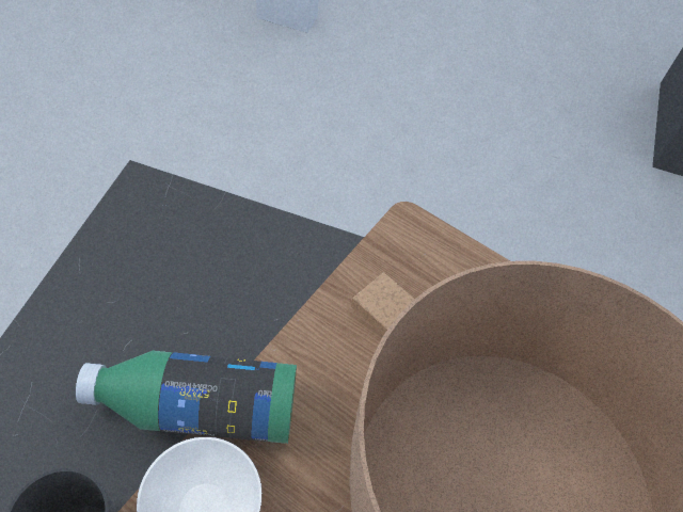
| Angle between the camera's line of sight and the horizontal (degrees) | 56 |
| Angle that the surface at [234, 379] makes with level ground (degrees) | 6 |
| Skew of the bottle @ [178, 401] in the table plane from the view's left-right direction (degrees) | 4 |
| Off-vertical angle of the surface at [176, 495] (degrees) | 54 |
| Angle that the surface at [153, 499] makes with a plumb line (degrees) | 35 |
